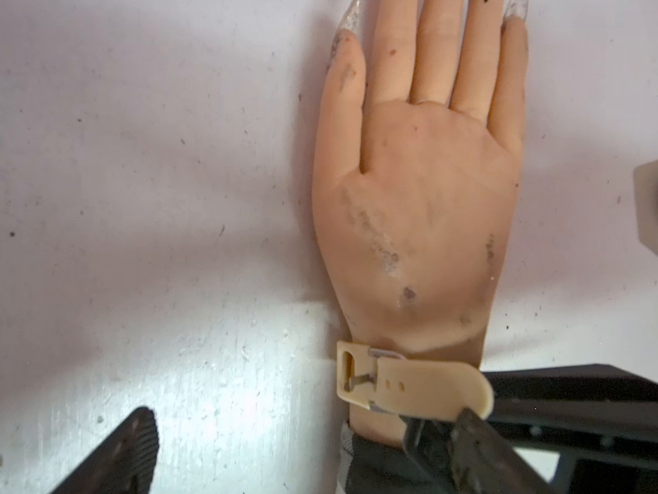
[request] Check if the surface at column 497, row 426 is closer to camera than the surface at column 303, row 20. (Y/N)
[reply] Y
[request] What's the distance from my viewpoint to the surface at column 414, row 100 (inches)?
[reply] I'd say 5.7 in.
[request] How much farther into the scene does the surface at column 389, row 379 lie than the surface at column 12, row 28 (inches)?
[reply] The surface at column 389, row 379 is farther by 1.5 in.
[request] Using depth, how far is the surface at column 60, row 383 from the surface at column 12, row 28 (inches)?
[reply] 3.7 in or so.
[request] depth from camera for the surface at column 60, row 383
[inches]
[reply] Roughly 4.1 in.
